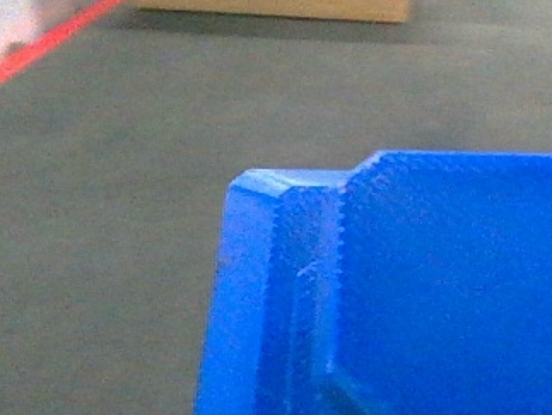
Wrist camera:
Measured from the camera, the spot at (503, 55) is 99.5cm away.
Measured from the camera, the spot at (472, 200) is 6.9cm away.
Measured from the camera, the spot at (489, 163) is 7.2cm away.
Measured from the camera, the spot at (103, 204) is 62.8cm away.
